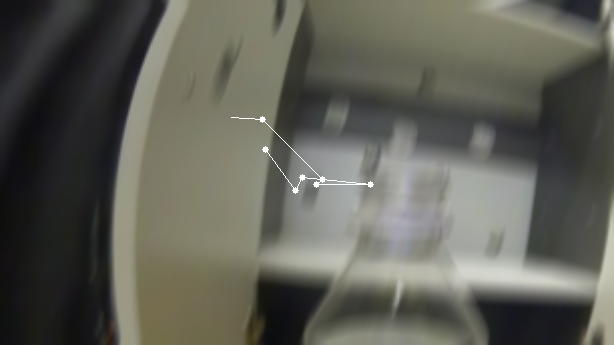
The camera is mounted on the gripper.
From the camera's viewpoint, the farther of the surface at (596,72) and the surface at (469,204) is the surface at (469,204).
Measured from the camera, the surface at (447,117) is 663 millimeters away.
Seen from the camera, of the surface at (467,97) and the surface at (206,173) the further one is the surface at (467,97).
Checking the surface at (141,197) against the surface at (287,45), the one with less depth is the surface at (141,197).
